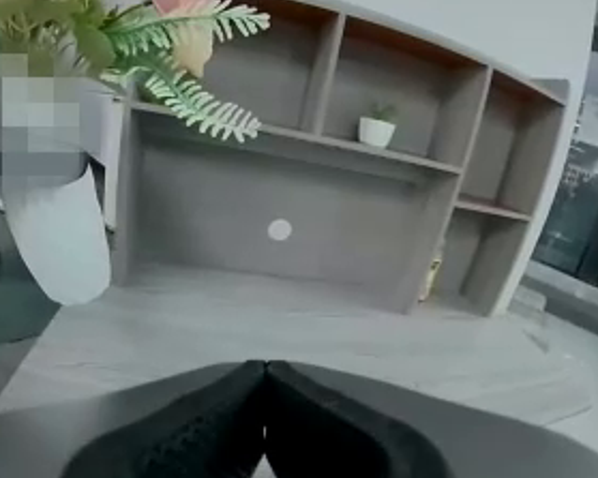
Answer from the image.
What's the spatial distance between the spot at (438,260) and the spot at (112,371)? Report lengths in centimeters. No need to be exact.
72 cm or so.
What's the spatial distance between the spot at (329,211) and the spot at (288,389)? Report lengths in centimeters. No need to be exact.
65 cm or so.
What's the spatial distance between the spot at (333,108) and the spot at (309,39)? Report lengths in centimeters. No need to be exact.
15 cm or so.
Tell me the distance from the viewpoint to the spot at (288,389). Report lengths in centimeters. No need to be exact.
Somewhere near 9 cm.
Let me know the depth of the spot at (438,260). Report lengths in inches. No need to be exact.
30 in from the camera.
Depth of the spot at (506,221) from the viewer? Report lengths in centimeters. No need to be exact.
Approximately 78 cm.
